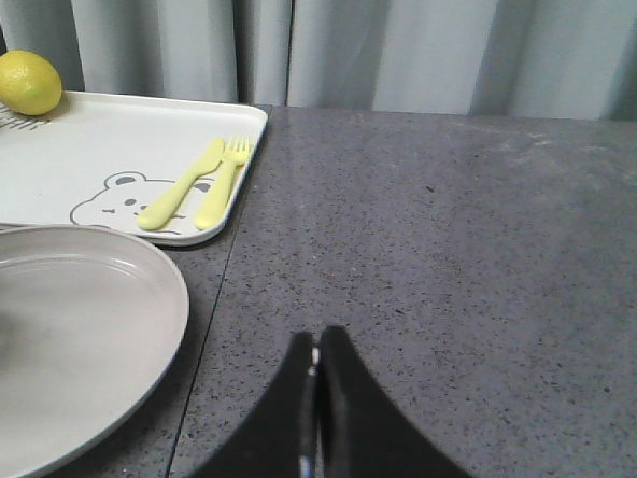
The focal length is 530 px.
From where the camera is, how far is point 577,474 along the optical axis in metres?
0.27

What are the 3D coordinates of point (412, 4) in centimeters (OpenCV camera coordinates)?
(10.9, -27.0, 60.9)

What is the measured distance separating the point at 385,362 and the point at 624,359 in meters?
0.15

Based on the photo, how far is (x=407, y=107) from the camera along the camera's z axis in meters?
0.68

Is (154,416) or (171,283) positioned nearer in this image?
(154,416)

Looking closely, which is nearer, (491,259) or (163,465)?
(163,465)

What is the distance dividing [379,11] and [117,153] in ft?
1.12

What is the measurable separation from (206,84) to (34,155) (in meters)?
0.22

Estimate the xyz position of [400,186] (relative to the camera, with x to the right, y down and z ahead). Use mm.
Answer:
(78, -50, 502)

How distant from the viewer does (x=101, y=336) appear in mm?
327

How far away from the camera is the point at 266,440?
73 mm

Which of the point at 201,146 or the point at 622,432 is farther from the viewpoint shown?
the point at 201,146

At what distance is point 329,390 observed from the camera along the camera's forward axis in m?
0.09

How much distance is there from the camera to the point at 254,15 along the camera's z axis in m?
0.62

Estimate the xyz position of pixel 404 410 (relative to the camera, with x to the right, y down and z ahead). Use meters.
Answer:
(0.047, 0.094, 0.294)

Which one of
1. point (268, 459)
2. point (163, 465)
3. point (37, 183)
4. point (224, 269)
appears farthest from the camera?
point (37, 183)

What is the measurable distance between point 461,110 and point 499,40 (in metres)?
0.09

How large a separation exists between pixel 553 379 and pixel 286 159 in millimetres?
322

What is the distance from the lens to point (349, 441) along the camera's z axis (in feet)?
0.24

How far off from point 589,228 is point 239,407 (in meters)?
0.34

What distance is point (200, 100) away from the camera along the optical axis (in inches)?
26.22

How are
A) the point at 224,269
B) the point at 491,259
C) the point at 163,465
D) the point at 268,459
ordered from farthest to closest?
the point at 491,259 > the point at 224,269 > the point at 163,465 > the point at 268,459

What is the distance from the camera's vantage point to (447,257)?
1.352 ft
